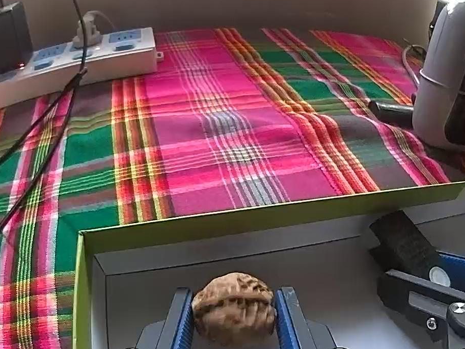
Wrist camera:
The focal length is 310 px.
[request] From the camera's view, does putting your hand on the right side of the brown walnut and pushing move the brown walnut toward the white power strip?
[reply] Yes
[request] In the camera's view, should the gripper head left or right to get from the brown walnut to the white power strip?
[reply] Left
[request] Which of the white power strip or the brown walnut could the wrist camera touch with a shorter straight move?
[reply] The brown walnut
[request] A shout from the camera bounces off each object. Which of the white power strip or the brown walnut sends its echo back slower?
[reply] The white power strip
